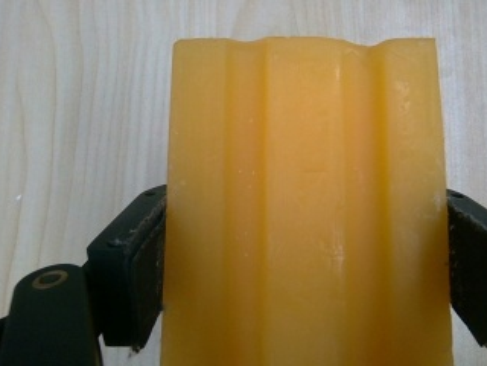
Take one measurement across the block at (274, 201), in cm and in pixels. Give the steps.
True size ≈ 6.4 cm
Endpoints: (166, 201), (445, 201)
Size in the image = 445 - 166 = 279 px
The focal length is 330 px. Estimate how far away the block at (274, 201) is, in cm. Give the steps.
Depth = focal length · true size / size in the image = 330 · 6.4 / 279 = 7.6 cm
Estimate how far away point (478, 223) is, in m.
0.072
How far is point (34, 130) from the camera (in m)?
0.177
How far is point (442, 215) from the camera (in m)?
0.075
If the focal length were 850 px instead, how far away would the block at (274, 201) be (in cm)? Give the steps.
Depth = focal length · true size / size in the image = 850 · 6.4 / 279 = 19.5 cm
